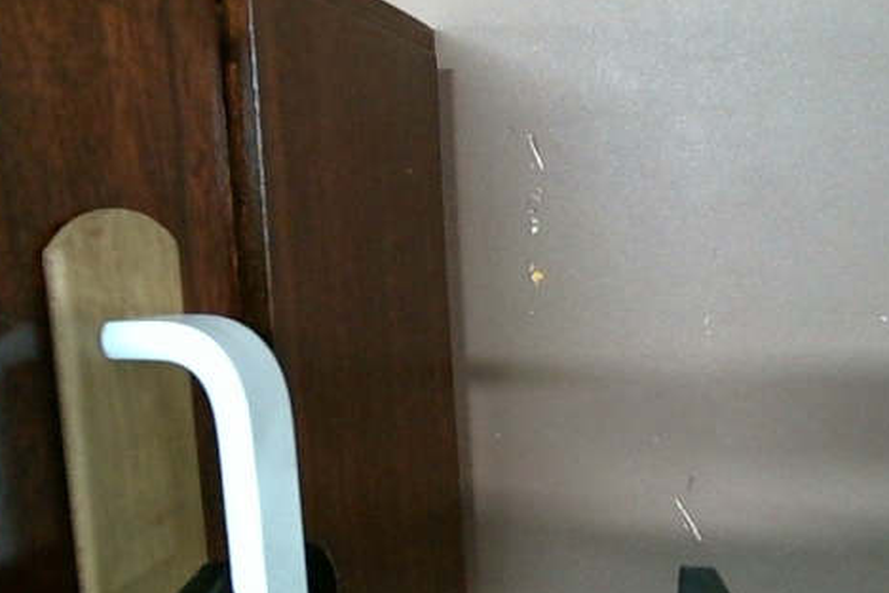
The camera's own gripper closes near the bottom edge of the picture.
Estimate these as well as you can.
Question: How far are the fingers' ends from the white U-shaped bar handle? I need it in metres.
Answer: 0.074

